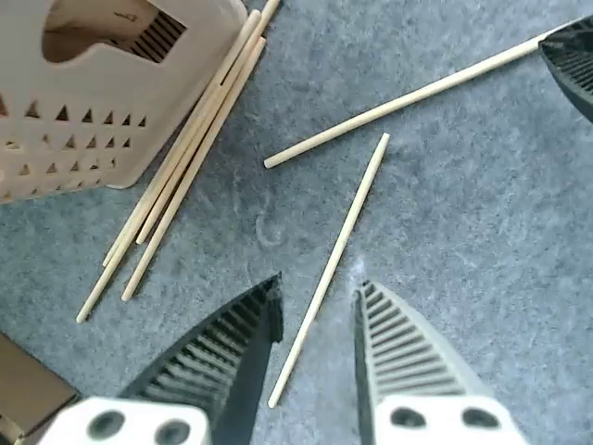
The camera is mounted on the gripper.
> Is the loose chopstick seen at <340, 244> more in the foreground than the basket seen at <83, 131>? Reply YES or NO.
NO
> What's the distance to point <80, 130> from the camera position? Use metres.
Around 0.192 m.
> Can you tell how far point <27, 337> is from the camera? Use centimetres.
The camera is 31.5 cm from point <27, 337>.
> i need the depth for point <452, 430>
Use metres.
0.070 m.
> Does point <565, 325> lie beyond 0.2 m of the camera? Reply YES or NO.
YES
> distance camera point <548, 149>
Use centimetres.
22.5 cm or so.
